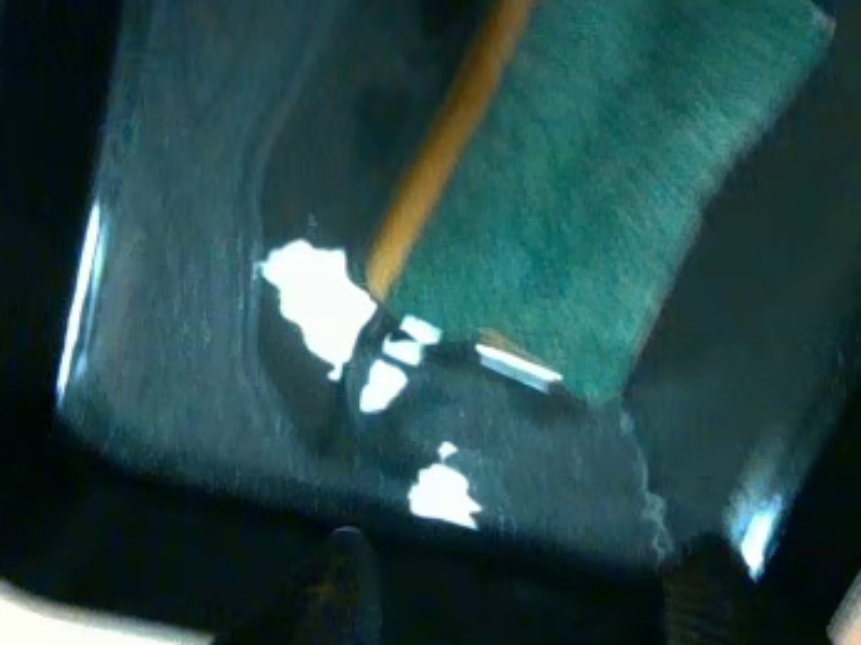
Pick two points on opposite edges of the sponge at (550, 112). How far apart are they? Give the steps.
Actual size ≈ 5.2 cm
Opposite edges: (463, 69), (710, 193)
Apparent size = √((710 - 463)² + (193 - 69)²) = 276 px
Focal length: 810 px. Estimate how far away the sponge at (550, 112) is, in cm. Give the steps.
Depth = focal length × actual size / apparent size = 810 × 5.2 / 276 = 15.3 cm
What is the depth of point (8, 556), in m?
0.164
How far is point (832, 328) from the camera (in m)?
0.195
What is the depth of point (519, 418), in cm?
19.8
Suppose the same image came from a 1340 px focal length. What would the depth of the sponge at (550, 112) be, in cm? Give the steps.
Depth = focal length × actual size / apparent size = 1340 × 5.2 / 276 = 25.2 cm
